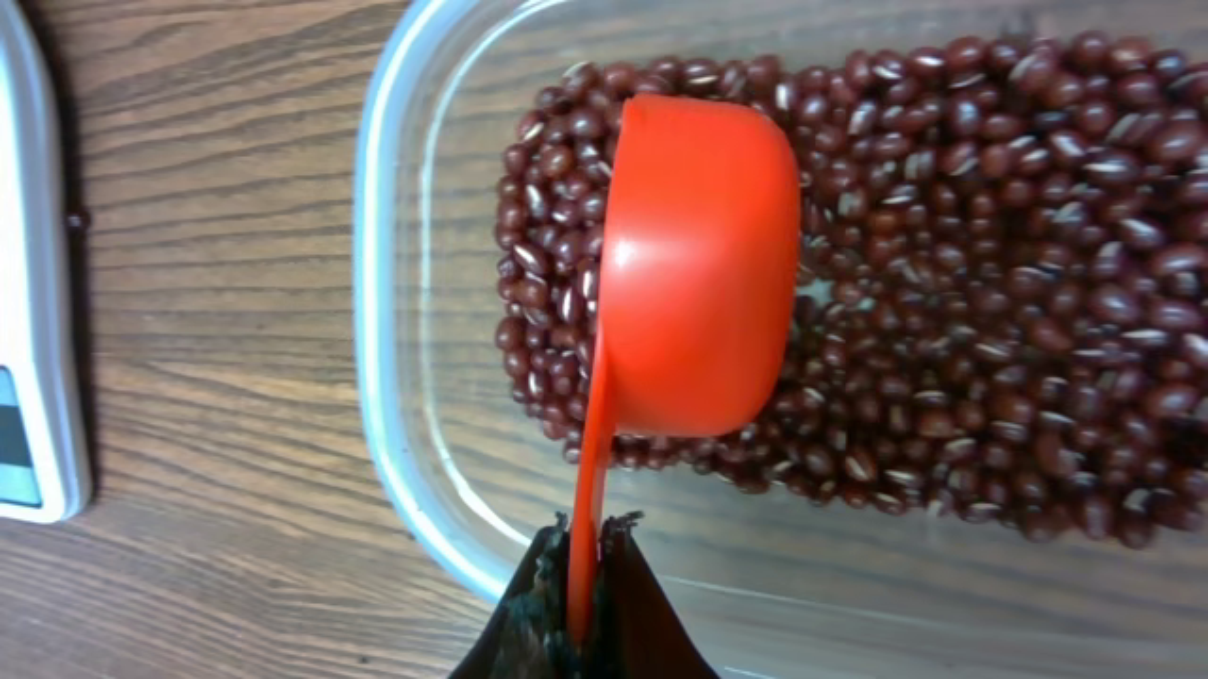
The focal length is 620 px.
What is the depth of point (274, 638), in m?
0.217
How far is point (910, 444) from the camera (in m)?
0.121
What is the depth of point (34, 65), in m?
0.213
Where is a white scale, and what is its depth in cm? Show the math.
Location: (44, 459)
Edges: (45, 70), (45, 521)
Apparent span = 521 - 70 = 451 px
Actual span ≈ 16.4 cm
Distance = focal length × actual span / apparent span = 620 × 16.4 / 451 = 22.5 cm
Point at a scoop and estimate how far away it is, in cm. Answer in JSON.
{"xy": [699, 261], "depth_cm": 8.8}
